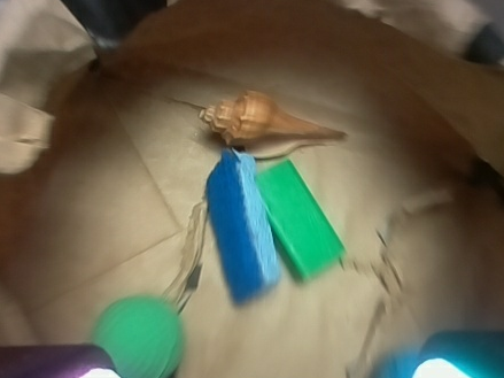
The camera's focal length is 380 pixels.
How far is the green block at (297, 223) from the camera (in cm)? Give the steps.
Actual span ≈ 6.3 cm
Opposite edges: (265, 171), (324, 268)
Span in pixels = √((324 − 265)² + (268 − 171)²) = 114 px
Distance = focal length × actual span ÷ span in pixels = 380 × 6.3 ÷ 114 = 21.0 cm
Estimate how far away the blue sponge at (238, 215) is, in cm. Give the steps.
Actual span ≈ 7.5 cm
Opposite edges: (223, 152), (257, 294)
Span in pixels = √((257 − 223)² + (294 − 152)²) = 146 px
Distance = focal length × actual span ÷ span in pixels = 380 × 7.5 ÷ 146 = 19.5 cm
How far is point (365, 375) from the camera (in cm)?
20.7
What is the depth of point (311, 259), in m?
0.205
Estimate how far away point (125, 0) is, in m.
0.136
